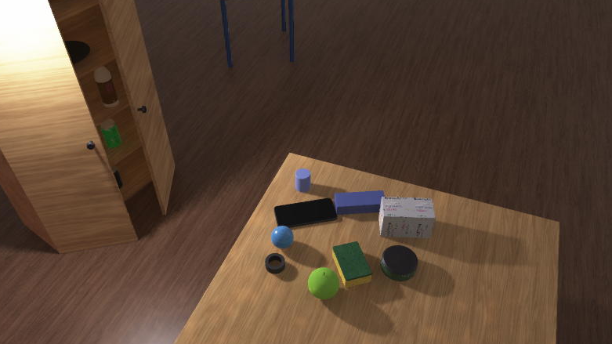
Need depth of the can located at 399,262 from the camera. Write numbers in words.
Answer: Four feet.
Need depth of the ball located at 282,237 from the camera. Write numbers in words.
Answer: Four feet.
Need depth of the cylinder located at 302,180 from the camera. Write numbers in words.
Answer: Four feet.
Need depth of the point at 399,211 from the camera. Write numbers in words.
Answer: Four feet.
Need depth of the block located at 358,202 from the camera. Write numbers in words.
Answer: Four feet.
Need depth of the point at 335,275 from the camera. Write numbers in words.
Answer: Four feet.
